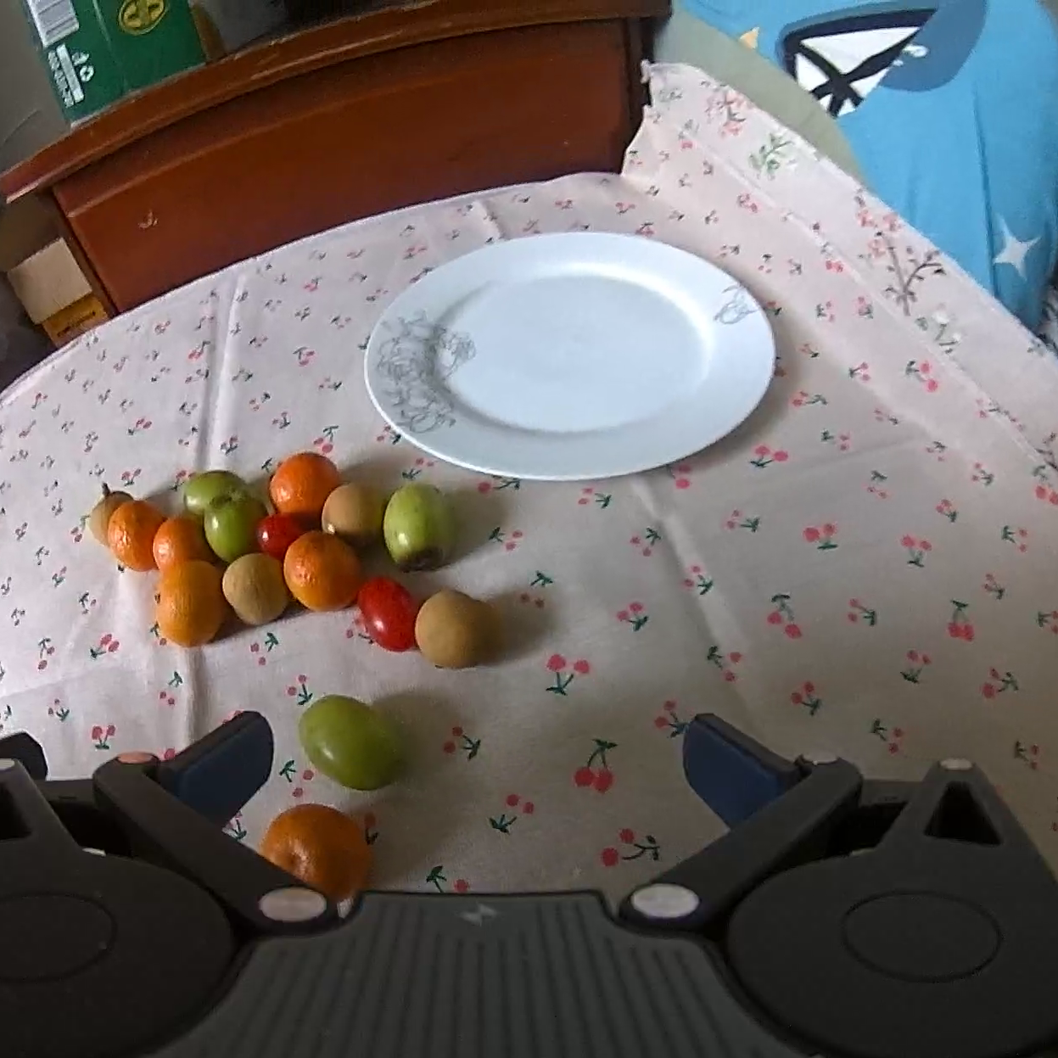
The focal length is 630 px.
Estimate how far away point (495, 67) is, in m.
0.34
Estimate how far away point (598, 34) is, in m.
0.32
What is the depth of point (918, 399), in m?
0.24
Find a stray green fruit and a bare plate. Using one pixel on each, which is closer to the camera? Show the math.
Stray green fruit: at (351, 739), depth ≈ 19.0 cm
Bare plate: at (570, 355), depth ≈ 30.1 cm
Compare the depths: 19.0 < 30.1
Closer: stray green fruit
